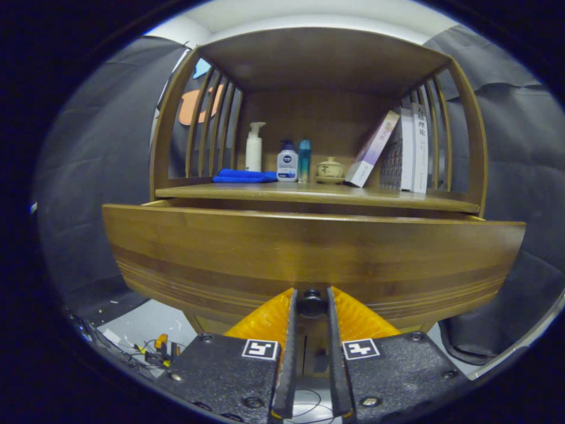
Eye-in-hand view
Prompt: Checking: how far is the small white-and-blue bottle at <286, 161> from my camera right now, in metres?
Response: Roughly 0.524 metres.

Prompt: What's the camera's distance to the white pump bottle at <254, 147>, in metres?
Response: 0.494 metres.

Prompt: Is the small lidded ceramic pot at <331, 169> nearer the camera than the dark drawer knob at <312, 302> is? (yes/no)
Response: No

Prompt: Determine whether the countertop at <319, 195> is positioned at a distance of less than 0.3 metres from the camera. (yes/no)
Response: Yes

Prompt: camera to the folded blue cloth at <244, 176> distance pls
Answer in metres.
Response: Around 0.447 metres.

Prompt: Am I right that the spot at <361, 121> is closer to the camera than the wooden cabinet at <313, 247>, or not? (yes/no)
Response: No

